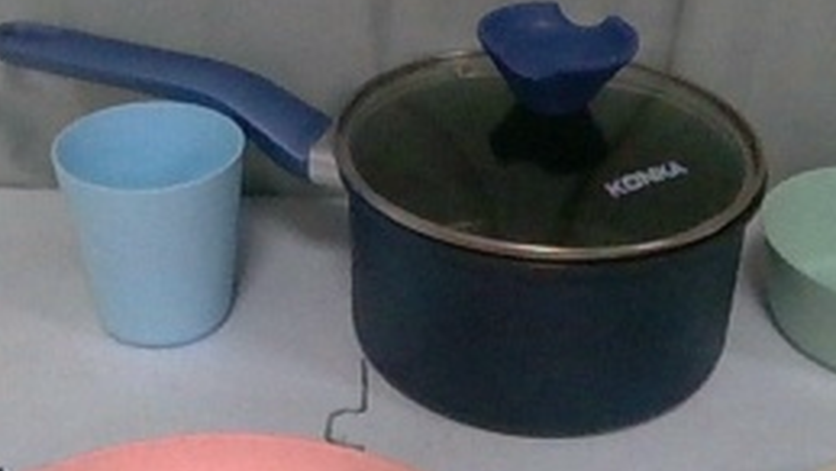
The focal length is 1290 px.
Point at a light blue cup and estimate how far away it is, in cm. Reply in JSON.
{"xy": [179, 243], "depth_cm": 51.0}
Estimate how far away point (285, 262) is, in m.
0.597
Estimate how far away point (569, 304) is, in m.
0.458
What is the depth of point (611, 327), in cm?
46.7
